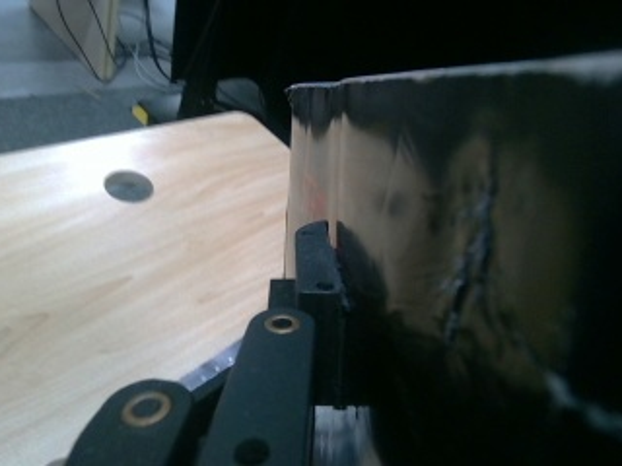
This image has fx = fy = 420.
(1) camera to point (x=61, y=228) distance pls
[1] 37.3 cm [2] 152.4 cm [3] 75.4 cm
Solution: 1
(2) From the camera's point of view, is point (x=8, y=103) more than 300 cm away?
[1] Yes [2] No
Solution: 2
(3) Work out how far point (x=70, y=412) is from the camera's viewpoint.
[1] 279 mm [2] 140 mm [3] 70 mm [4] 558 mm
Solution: 1
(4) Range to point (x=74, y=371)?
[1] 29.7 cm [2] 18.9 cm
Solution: 1
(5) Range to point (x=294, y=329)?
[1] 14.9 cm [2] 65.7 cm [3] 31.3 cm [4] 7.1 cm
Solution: 4
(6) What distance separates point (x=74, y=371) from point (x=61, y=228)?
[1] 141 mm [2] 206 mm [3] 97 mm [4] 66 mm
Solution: 1
